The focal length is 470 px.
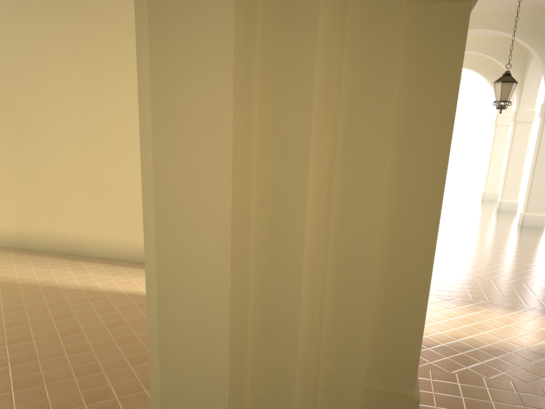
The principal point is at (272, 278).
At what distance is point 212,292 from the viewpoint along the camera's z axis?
2.05 meters

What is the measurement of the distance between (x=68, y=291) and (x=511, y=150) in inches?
706

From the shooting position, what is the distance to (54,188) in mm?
9695

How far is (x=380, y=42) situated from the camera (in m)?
2.61

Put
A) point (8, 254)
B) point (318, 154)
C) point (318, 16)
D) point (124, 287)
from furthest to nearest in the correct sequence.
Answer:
point (8, 254), point (124, 287), point (318, 154), point (318, 16)

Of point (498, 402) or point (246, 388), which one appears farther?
point (498, 402)

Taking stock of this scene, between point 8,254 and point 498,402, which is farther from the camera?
point 8,254

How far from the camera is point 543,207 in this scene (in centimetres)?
1568

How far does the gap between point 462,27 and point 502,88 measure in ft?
26.4

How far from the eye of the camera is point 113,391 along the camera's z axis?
15.9 ft

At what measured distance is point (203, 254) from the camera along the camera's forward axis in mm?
2008

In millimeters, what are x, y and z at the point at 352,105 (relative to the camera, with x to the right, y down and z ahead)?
(470, -1019, 2736)

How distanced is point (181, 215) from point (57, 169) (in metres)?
8.80

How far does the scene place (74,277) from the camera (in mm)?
8515

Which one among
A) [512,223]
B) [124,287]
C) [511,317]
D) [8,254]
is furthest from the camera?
[512,223]

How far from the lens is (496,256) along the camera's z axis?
1152cm

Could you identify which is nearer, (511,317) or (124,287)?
(511,317)

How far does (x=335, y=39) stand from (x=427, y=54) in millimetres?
1317

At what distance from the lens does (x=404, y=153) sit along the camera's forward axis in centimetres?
367

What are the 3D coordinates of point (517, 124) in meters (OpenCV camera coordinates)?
(9.72, -6.14, 18.53)

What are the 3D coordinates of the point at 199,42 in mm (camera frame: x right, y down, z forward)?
(-278, -899, 1772)

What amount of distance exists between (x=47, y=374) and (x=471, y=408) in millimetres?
4559

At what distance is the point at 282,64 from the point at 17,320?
593 cm
